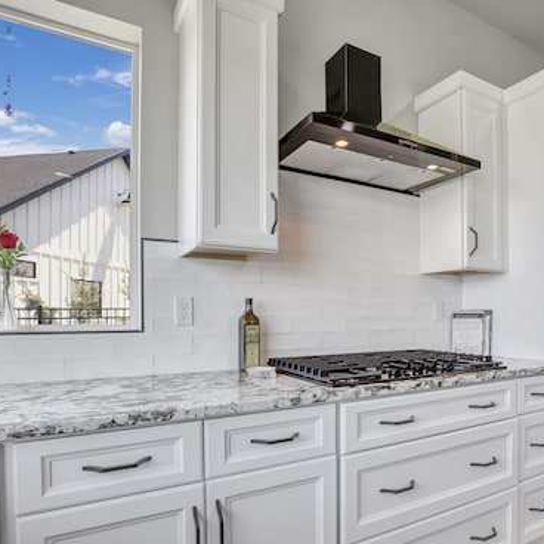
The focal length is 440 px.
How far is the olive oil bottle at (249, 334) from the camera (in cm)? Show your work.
Edges: (249, 298), (249, 368)
Physical size ~ 30.0 cm
Size in the image = 368 - 298 = 70 px
Depth = focal length * physical size / size in the image = 440 * 30.0 / 70 = 188.6 cm
